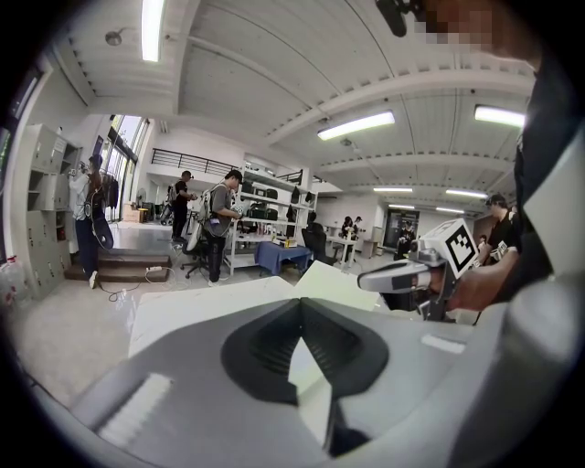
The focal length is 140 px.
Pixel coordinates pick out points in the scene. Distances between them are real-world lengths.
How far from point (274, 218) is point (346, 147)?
229.6 cm

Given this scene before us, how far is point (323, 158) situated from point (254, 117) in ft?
6.949

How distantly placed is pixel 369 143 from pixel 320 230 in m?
2.154

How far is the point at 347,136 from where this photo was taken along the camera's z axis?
2.327 m

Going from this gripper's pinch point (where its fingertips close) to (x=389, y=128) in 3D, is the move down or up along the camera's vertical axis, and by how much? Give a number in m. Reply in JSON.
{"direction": "up", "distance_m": 1.828}

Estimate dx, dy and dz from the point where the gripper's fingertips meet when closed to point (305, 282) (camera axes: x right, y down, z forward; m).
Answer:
(0.041, 0.181, 0.511)

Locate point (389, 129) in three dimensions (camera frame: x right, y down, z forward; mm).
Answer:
(1622, -1775, 1758)

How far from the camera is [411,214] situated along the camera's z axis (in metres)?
4.941

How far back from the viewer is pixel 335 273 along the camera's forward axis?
1.892 feet

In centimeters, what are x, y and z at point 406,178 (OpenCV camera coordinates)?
(343.0, -167.1, 343.0)

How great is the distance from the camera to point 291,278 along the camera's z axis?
8.357ft

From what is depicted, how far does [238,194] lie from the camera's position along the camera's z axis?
2158 mm

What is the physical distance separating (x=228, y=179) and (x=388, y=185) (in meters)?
5.118

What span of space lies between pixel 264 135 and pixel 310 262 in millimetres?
2906

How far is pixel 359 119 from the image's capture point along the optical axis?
140.1 centimetres

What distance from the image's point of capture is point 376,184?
14.914ft

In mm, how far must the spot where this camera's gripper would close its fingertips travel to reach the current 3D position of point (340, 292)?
481

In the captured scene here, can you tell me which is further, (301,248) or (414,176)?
(414,176)

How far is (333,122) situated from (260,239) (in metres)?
2.468

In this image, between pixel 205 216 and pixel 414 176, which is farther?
pixel 414 176

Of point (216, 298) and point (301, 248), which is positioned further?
point (301, 248)

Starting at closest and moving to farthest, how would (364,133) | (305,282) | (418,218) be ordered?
1. (305,282)
2. (364,133)
3. (418,218)

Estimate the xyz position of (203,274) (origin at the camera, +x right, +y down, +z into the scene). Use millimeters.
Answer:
(-1519, 698, 1993)

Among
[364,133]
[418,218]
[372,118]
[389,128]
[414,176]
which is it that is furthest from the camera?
[418,218]

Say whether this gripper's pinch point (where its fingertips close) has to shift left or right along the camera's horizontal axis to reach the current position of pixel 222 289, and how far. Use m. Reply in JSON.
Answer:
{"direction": "left", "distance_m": 0.349}

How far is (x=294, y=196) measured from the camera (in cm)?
297.8

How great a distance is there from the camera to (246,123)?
2.254 metres
